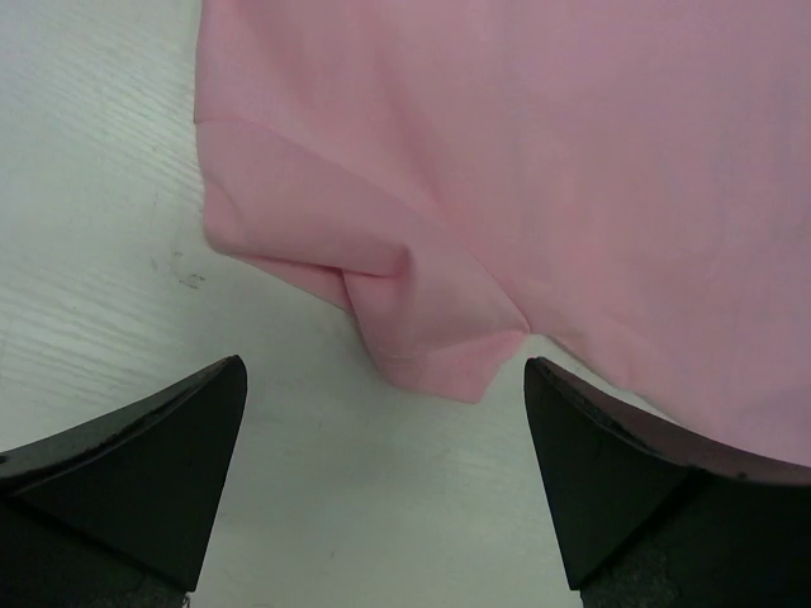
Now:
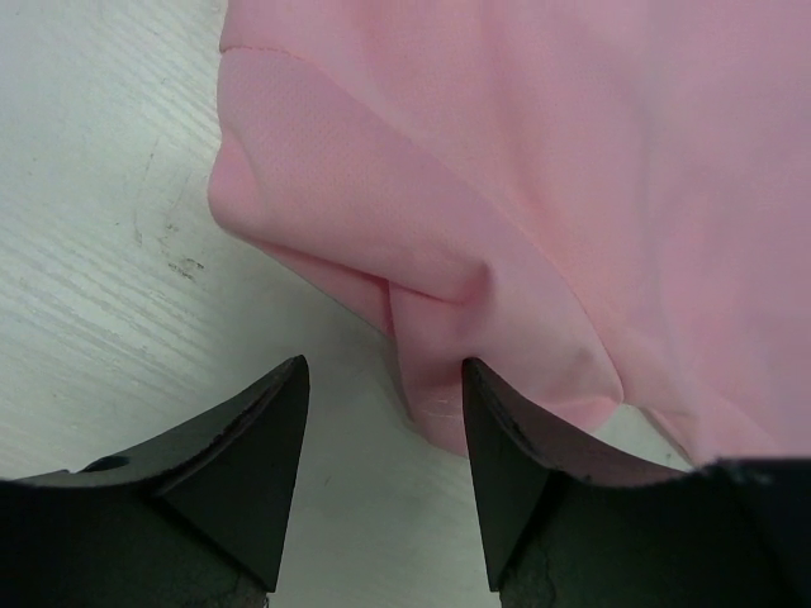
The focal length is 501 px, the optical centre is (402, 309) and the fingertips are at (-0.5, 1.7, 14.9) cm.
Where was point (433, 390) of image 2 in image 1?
[389, 346]
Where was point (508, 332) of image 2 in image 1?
[432, 292]
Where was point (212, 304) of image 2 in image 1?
[214, 305]
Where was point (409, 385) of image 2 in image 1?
[370, 344]
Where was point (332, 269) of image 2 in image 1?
[300, 267]
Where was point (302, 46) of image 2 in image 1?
[253, 114]
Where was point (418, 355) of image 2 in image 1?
[372, 320]
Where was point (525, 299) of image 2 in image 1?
[438, 270]
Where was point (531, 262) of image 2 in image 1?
[439, 245]
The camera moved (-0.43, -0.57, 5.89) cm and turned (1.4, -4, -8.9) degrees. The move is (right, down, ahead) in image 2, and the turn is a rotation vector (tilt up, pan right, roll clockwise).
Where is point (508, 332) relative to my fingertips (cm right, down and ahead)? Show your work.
In image 1: (432, 292)
Lens distortion: small
Corrected for the turn = (432, 292) rotated by (-1.4, 4, 8.9) degrees = (468, 312)
Disparity in x = 468 − 508 = -40 px
Pixels from centre = 468 − 402 = 66 px
Depth = (focal length × move right − pixels from centre × move ahead) / disparity = (501 × (-0.43) − 66 × 5.89) / (-40) = (-215.43 − 388.74) / (-40) = -604.17 / (-40) = 15.1 cm
Right of the camera = (x − centre x) × depth / focal length = (508 − 402) × 15.1 / 501 = 3.2 cm
Down from the camera = (y − centre y) × depth / focal length = (332 − 309) × 15.1 / 501 = 0.7 cm
From the fingertips = (right, down, depth) − fingertips = (3.2, 0.7, 15.1) − (-0.5, 1.7, 14.9) = (3.7, -1.0, 0.2) cm
Is that point where the fingertips would close? maybe
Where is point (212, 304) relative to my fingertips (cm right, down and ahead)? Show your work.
In image 1: (214, 305)
Lens distortion: small
Corrected for the turn = (214, 305) rotated by (-1.4, 4, 8.9) degrees = (255, 291)
Disparity in x = 255 − 212 = 43 px
Pixels from centre = 255 − 402 = -147 px
Depth = (focal length × move right − pixels from centre × move ahead) / disparity = (501 × (-0.43) − (-147) × 5.89) / 43 = (-215.43 − (-865.83)) / 43 = 650.4 / 43 = 15.1 cm
Right of the camera = (x − centre x) × depth / focal length = (212 − 402) × 15.1 / 501 = -5.7 cm
Down from the camera = (y − centre y) × depth / focal length = (304 − 309) × 15.1 / 501 = -0.2 cm
From the fingertips = (right, down, depth) − fingertips = (-5.7, -0.2, 15.1) − (-0.5, 1.7, 14.9) = (-5.2, -1.9, 0.2) cm
Is that point where the fingertips would close? no
